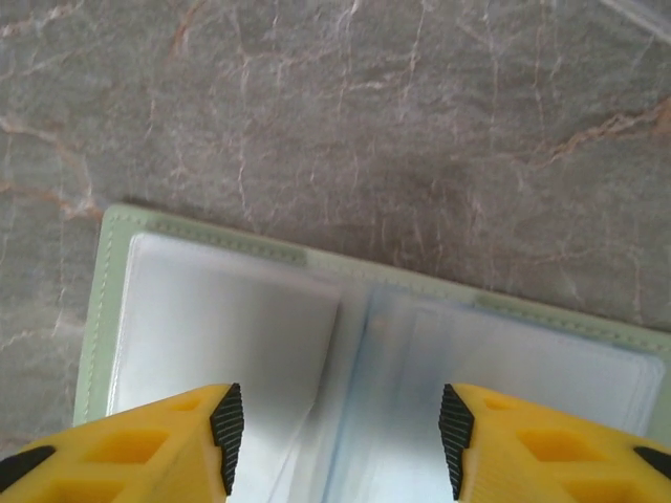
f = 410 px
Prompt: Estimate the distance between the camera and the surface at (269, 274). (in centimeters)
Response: Roughly 10.9 cm

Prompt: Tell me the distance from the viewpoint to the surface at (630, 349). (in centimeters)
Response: Roughly 9.7 cm

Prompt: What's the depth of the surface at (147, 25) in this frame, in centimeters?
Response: Roughly 10.9 cm

